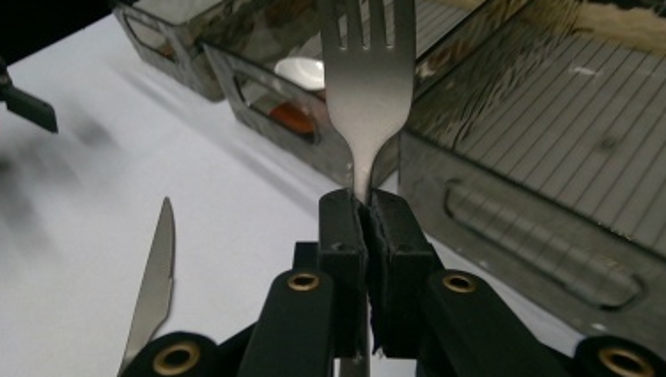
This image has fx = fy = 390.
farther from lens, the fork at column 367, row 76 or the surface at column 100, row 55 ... surface at column 100, row 55
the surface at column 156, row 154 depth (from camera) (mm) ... 318
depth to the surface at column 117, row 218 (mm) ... 279
